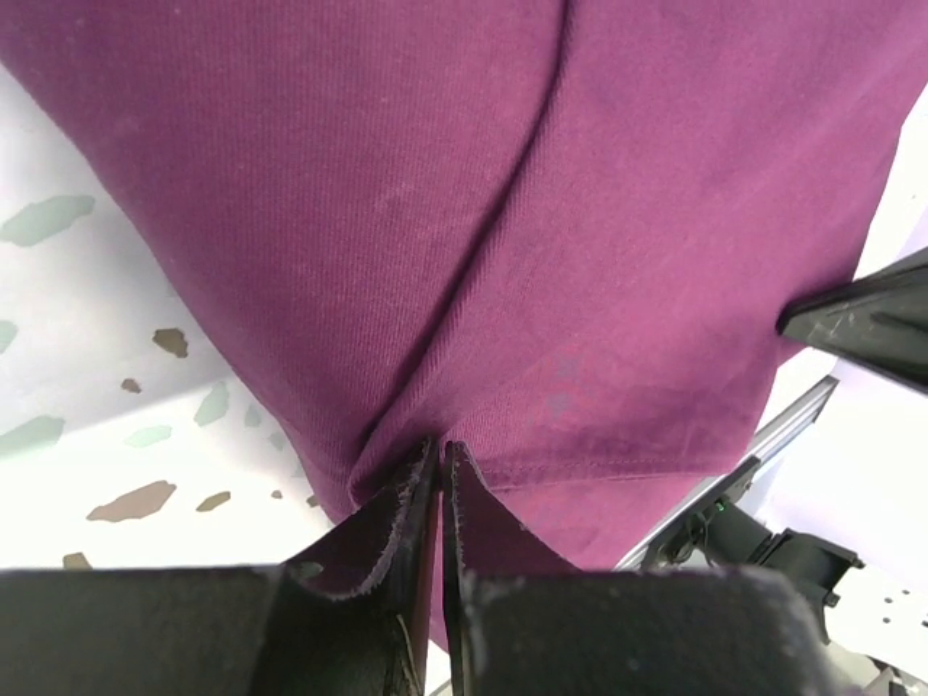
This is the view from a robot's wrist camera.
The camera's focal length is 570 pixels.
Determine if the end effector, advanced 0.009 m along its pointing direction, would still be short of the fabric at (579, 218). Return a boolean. true
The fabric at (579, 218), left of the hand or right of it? right
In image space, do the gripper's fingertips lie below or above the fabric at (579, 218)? below
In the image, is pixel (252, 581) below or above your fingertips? below
